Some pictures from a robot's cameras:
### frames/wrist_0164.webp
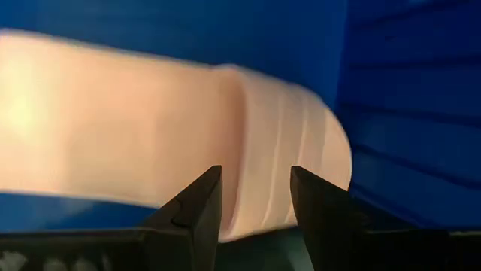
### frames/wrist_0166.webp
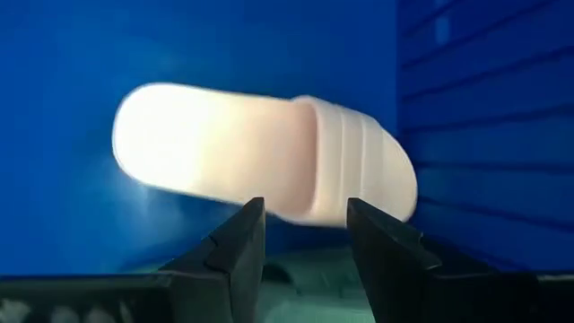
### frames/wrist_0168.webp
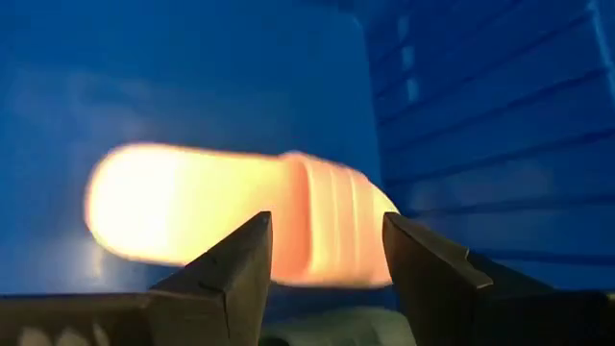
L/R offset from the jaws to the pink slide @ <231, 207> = Left 6.4 cm.
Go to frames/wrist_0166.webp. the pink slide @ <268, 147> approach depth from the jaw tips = 11.7 cm.
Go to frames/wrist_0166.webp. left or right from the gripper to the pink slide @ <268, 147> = Left.
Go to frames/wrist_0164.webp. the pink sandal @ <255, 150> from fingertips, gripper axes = Left 0.2 cm, up 0.2 cm, forward 2.2 cm.
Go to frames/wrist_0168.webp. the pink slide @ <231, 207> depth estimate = 22.5 cm.
